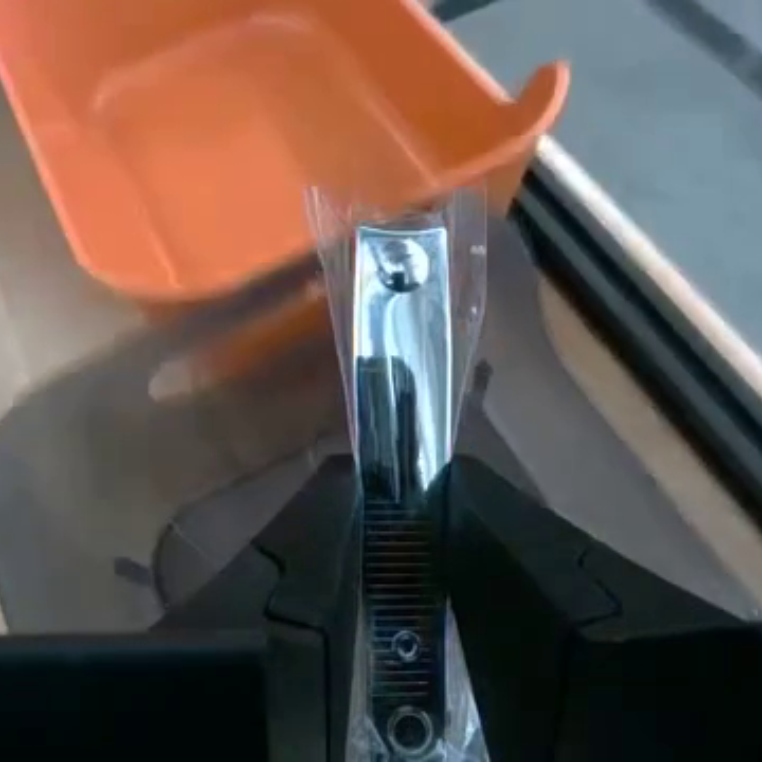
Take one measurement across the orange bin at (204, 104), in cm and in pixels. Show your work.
Actual size ≈ 13.7 cm
Opposite edges: (32, 153), (532, 153)
Size in pixels = 532 − 32 = 500 px
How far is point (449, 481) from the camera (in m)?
0.10
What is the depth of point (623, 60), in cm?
144.9
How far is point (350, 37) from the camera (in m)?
0.30
